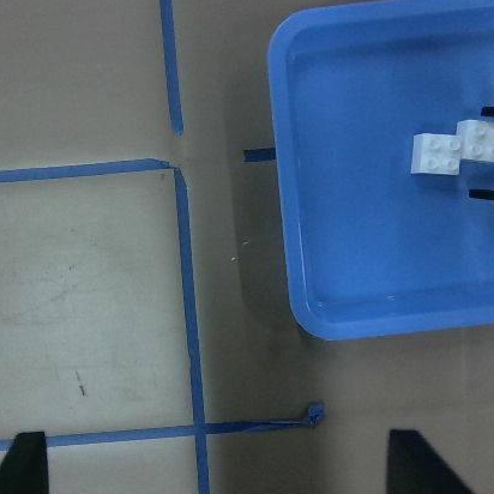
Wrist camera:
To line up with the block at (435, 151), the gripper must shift right.
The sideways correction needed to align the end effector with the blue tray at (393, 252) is 17 centimeters to the right.
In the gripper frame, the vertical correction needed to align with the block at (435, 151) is 9 centimeters up.
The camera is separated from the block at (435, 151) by 45 centimeters.
